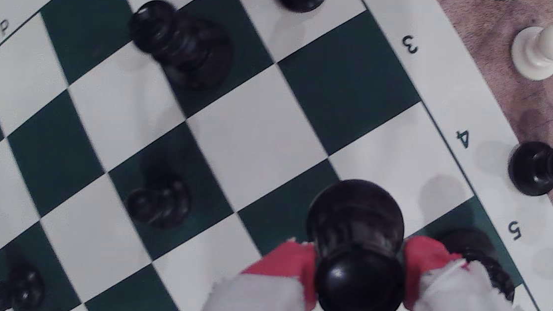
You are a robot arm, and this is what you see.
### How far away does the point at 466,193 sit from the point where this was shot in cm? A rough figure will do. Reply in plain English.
Depth: 20 cm.

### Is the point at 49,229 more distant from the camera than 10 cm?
yep

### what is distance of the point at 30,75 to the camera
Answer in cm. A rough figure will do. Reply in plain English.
Somewhere near 23 cm.

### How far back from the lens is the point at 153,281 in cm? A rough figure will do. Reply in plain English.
22 cm from the camera.

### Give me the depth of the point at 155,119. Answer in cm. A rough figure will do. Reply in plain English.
22 cm.

